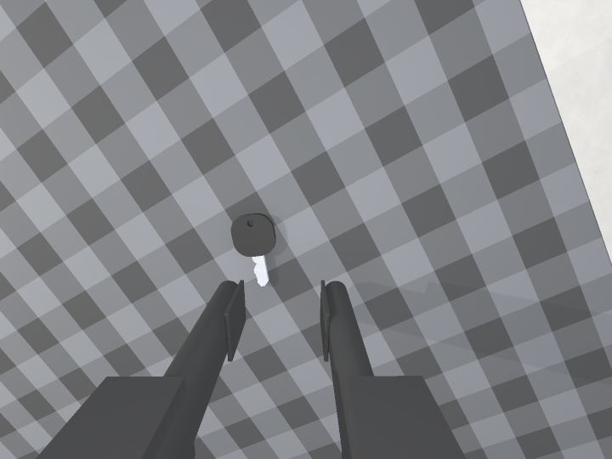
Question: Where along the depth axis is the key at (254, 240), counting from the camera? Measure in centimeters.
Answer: About 16.2 centimeters from the camera.

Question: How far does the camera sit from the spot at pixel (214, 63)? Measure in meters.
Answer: Looks like 0.143 meters.

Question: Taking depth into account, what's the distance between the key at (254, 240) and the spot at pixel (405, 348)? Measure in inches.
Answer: Approximately 4.7 inches.

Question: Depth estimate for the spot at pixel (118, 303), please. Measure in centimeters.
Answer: The camera is 18.4 centimeters from the spot at pixel (118, 303).

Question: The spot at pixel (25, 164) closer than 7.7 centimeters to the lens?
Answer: no

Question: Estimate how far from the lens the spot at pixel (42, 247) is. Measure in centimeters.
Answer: I'd say 17.8 centimeters.

